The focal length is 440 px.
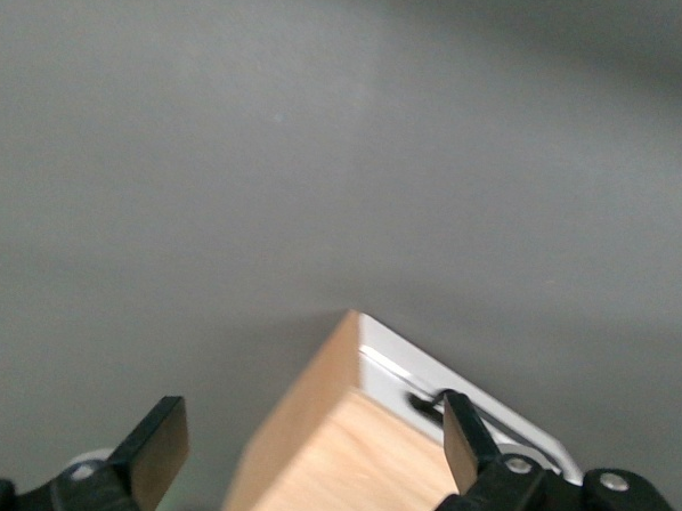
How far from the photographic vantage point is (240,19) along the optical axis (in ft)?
1.658

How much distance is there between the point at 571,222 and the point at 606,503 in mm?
518

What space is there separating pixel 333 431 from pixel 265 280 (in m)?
0.245

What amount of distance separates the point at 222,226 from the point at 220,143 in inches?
4.02

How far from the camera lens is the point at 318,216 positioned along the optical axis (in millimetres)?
553

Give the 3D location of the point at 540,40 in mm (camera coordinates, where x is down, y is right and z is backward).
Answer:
(-246, 228, -500)

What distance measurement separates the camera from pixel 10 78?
0.527m

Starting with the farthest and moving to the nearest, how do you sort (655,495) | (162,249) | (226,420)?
(226,420) > (162,249) > (655,495)

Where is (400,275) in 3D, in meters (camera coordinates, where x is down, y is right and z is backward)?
(0.026, 0.077, -0.565)

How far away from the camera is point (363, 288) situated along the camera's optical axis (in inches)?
22.48

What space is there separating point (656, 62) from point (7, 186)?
796 millimetres

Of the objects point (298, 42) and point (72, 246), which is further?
point (72, 246)

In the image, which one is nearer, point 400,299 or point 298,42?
point 298,42

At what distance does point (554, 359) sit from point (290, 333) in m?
0.354

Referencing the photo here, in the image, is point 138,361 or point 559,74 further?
point 138,361

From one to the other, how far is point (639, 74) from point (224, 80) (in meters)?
0.483

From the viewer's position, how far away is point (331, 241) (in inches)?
22.01

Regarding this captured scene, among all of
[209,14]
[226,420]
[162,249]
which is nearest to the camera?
[209,14]

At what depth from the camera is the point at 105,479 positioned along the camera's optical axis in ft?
0.336

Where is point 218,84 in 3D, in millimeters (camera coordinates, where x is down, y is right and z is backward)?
(-201, -145, -522)

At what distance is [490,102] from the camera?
0.516 m

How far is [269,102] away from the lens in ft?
1.719

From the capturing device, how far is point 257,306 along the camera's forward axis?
22.89 inches
